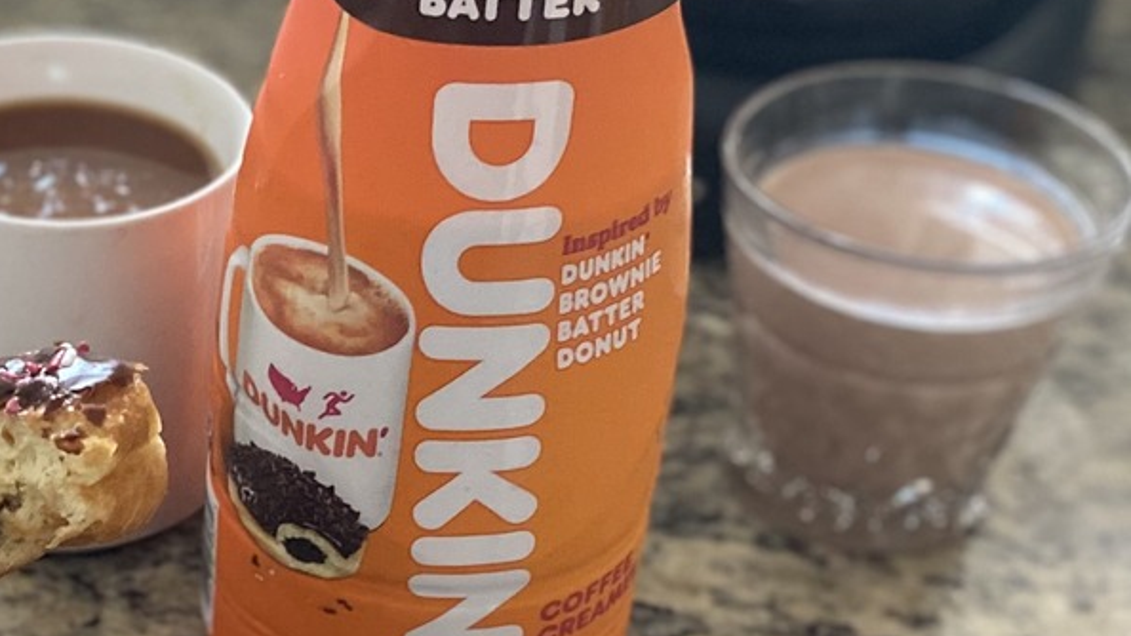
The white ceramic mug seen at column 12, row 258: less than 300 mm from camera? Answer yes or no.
no
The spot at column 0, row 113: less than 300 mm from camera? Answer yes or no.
no
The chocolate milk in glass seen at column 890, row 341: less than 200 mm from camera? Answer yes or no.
no
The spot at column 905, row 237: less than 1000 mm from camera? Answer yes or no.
yes
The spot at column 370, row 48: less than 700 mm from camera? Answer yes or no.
yes
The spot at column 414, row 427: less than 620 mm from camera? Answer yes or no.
yes
